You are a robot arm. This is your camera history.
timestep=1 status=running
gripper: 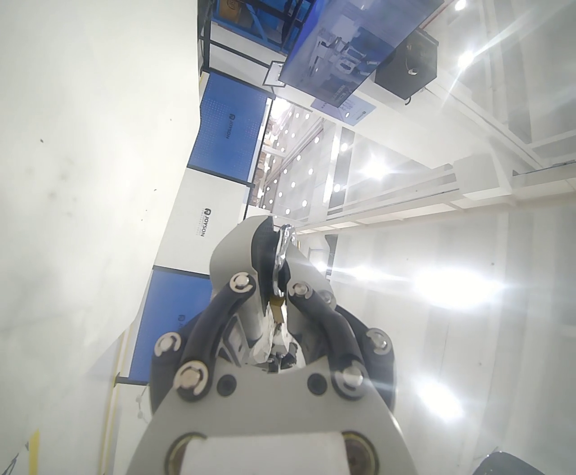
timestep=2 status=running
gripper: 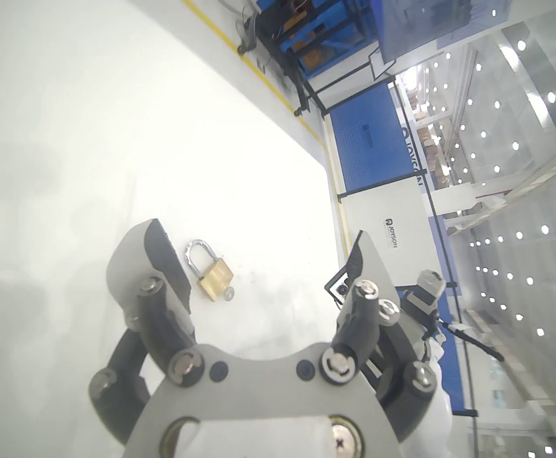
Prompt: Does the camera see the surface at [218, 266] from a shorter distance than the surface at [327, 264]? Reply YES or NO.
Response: YES

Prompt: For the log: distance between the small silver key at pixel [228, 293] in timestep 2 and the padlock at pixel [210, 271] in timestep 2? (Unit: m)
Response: 0.05

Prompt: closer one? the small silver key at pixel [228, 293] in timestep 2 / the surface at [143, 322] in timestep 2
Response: surface at [143, 322] in timestep 2

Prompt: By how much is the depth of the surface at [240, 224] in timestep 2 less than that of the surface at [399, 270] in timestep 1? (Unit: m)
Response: 3.89

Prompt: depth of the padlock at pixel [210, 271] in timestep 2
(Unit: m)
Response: 0.26

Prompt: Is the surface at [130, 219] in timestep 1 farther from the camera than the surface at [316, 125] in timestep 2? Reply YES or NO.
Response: NO

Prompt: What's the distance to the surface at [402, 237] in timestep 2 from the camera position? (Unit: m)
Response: 2.55

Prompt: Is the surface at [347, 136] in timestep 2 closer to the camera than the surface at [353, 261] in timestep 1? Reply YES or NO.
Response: YES

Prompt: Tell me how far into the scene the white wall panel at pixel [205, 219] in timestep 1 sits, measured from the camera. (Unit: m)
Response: 2.86

